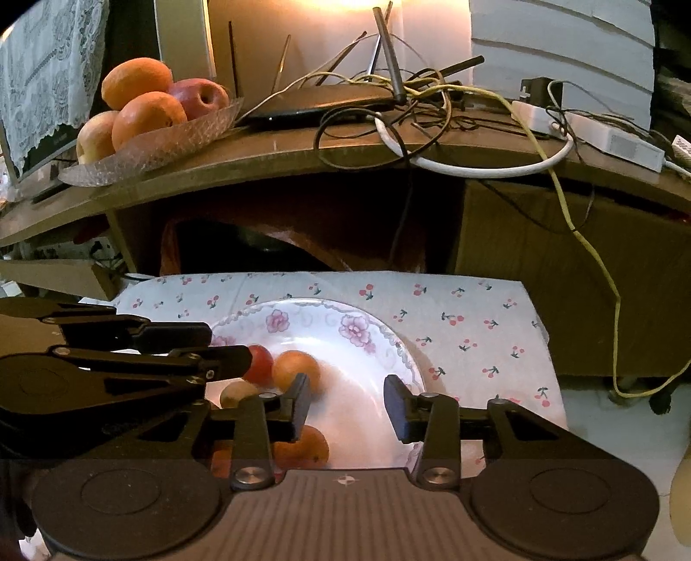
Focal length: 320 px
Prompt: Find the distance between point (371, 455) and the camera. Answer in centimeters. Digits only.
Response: 17.3

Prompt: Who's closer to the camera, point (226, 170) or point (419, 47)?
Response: point (226, 170)

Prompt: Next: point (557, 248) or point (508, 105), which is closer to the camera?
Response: point (508, 105)

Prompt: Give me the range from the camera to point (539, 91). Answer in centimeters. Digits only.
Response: 28.0

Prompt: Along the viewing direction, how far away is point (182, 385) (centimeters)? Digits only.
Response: 10.5

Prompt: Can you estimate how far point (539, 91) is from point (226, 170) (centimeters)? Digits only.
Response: 37.6

